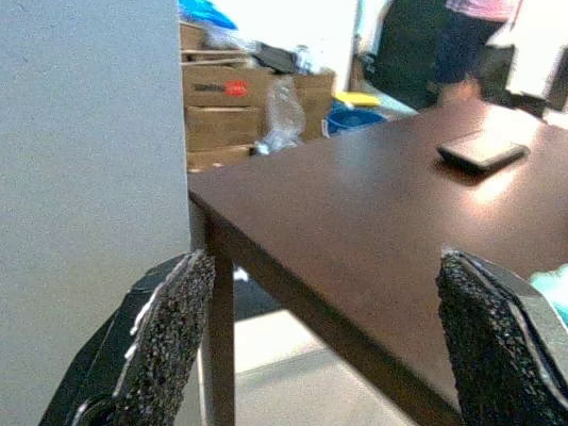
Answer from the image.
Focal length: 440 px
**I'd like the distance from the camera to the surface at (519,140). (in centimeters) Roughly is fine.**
Maybe 78 cm.

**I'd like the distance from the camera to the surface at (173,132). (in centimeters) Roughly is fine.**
Maybe 46 cm.

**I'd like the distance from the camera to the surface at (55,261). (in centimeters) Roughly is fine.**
Maybe 48 cm.

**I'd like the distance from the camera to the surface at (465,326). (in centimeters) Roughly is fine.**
Maybe 9 cm.

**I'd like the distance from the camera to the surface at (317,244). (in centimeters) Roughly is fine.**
Maybe 46 cm.

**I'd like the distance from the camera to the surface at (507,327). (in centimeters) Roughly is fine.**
Maybe 8 cm.

